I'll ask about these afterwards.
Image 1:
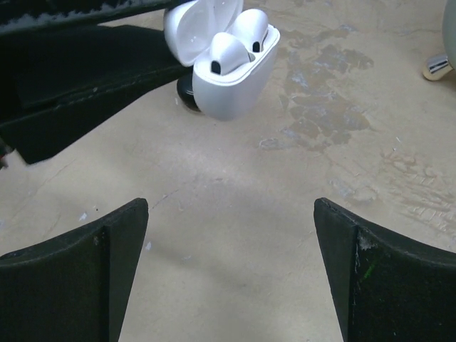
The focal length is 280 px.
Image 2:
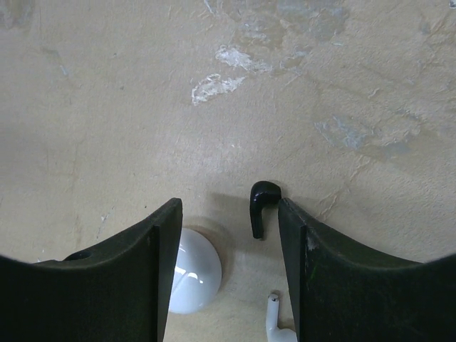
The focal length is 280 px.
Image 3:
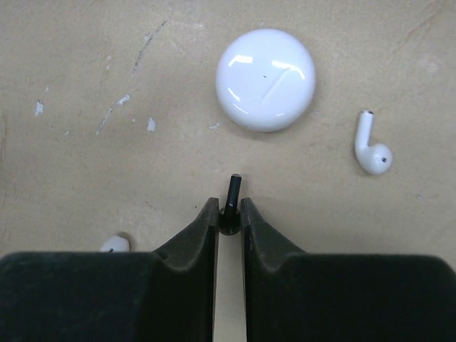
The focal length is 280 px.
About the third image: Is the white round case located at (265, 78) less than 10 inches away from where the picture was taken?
Yes
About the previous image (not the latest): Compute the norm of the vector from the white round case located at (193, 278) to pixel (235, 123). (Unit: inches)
3.5
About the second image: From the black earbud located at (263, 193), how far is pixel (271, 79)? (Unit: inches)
2.4
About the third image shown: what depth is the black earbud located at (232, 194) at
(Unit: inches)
6.0
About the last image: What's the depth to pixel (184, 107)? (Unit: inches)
6.2
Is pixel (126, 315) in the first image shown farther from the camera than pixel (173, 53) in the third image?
Yes
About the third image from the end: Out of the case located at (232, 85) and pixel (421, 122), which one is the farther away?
pixel (421, 122)
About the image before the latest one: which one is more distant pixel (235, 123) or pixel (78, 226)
pixel (78, 226)
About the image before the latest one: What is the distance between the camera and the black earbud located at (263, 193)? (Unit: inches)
6.0
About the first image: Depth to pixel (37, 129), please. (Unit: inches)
3.7
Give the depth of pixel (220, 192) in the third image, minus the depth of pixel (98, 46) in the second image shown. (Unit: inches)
-1.0
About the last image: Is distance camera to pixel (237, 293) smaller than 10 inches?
Yes
